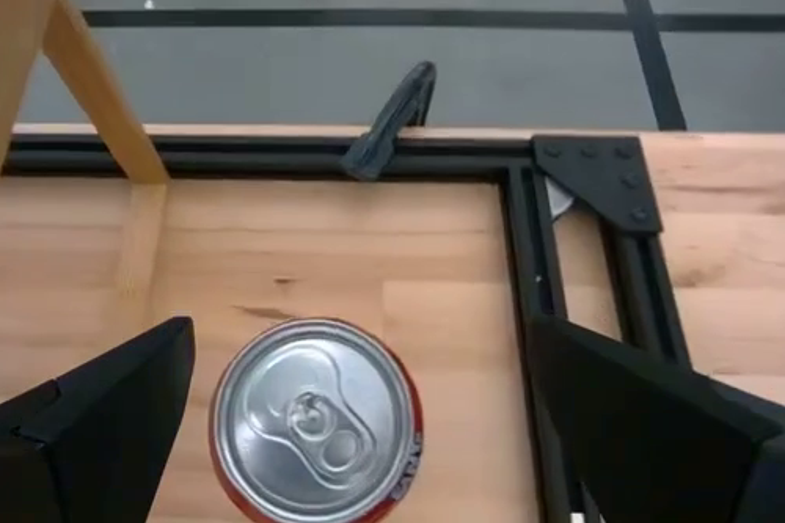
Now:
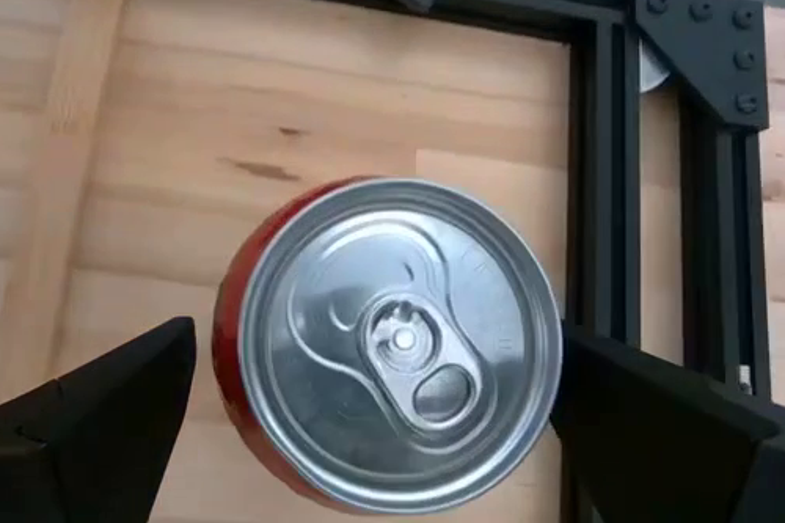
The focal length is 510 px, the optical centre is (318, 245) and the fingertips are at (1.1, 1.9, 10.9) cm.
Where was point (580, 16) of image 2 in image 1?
[495, 166]
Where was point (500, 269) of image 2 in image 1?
[373, 367]
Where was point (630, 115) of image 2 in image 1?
[545, 235]
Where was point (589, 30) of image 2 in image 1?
[506, 174]
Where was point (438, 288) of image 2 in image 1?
[333, 383]
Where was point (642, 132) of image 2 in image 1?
[564, 246]
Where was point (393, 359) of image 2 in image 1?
[308, 430]
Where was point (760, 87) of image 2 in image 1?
[648, 200]
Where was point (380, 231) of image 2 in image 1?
[297, 353]
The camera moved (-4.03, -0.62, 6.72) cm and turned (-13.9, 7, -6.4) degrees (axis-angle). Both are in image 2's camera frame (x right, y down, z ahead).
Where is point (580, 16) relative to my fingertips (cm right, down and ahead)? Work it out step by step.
In image 1: (495, 166)
Lens distortion: small
Corrected for the turn = (495, 166) rotated by (13.9, -7, 6.4) degrees = (451, 55)
Disparity in x = 451 - 580 = -129 px
Pixels from centre = 451 - 318 = 133 px
Depth = (focal length * move right - pixels from centre * move ahead) / disparity = (510 * (-4.03) - 133 * 6.72) / (-129) = (-2055.3 - 893.76) / (-129) = -2949.06 / (-129) = 22.9 cm
Right of the camera ~ 11.9 cm
Down from the camera ~ -10.4 cm
From the fingertips = (right, down, depth) - fingertips = (11.9, -10.4, 22.9) - (1.1, 1.9, 10.9) = (10.8, -12.3, 12.0) cm
Between the fingers? no
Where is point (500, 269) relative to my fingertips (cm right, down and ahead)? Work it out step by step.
In image 1: (373, 367)
Lens distortion: small
Corrected for the turn = (373, 367) rotated by (13.9, -7, 6.4) degrees = (303, 243)
Disparity in x = 303 - 500 = -197 px
Pixels from centre = 303 - 318 = -15 px
Depth = (focal length * move right - pixels from centre * move ahead) / disparity = (510 * (-4.03) - (-15) * 6.72) / (-197) = (-2055.3 - (-100.8)) / (-197) = -1954.5 / (-197) = 9.9 cm
Right of the camera = (x - centre x) * depth / focal length = (500 - 318) * 9.9 / 510 = 3.5 cm
Down from the camera = (y - centre y) * depth / focal length = (269 - 245) * 9.9 / 510 = 0.5 cm
From the fingertips = (right, down, depth) - fingertips = (3.5, 0.5, 9.9) - (1.1, 1.9, 10.9) = (2.4, -1.4, -1.0) cm
Between the fingers? maybe
